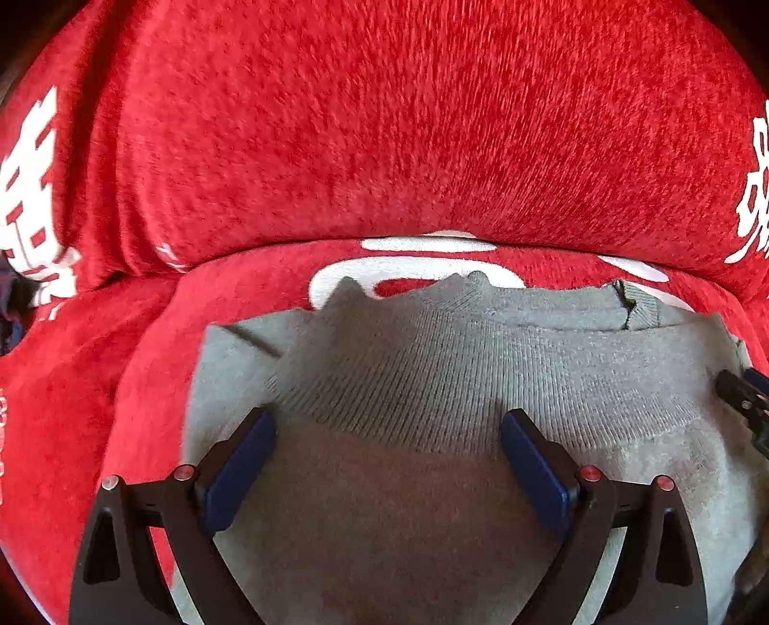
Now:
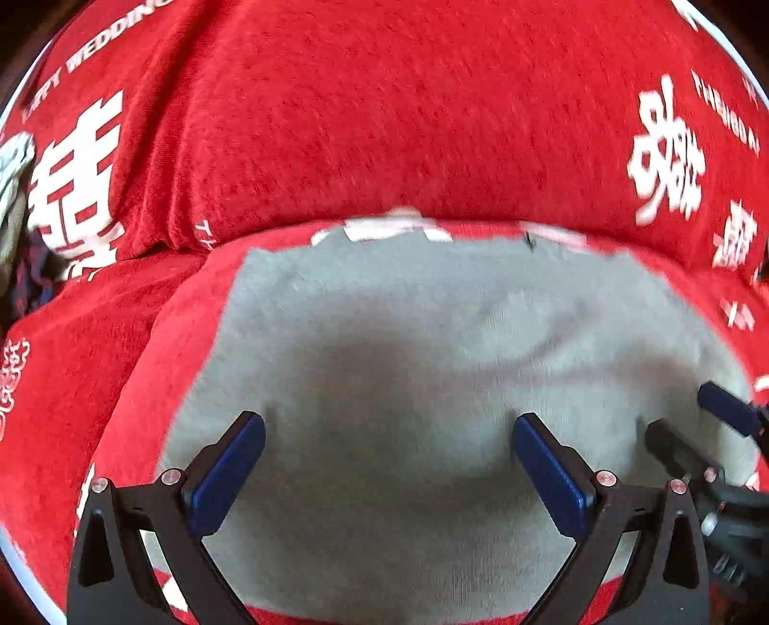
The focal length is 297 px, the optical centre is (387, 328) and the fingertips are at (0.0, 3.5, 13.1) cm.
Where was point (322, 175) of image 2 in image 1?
[320, 181]
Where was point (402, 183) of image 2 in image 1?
[451, 197]
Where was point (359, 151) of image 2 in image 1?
[379, 145]
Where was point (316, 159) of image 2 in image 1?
[308, 156]
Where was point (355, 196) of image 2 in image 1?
[377, 211]
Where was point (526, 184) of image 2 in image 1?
[632, 217]
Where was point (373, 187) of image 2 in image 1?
[405, 200]
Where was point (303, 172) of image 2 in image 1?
[288, 178]
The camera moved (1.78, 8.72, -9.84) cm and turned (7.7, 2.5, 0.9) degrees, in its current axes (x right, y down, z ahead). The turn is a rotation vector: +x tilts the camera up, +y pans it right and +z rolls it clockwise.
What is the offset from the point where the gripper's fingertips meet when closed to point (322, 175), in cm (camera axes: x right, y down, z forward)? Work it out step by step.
Match in image 1: (320, 181)
Lens distortion: too large to triangulate
Depth: about 25.6 cm
Right of the camera: about -6.3 cm
Down from the camera: about -14.8 cm
From the fingertips = (right, down, depth) - fingertips = (-6.3, -14.8, 25.6) - (0.0, 3.5, 13.1) = (-6.3, -18.3, 12.5) cm
Would the fingertips close on that exact spot? no
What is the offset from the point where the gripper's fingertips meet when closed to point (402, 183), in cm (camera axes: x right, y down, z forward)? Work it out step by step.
Match in image 1: (451, 197)
Lens distortion: too large to triangulate
Depth: about 26.5 cm
Right of the camera: about 1.4 cm
Down from the camera: about -14.2 cm
From the fingertips = (right, down, depth) - fingertips = (1.4, -14.2, 26.5) - (0.0, 3.5, 13.1) = (1.4, -17.7, 13.4) cm
Would the fingertips close on that exact spot? no
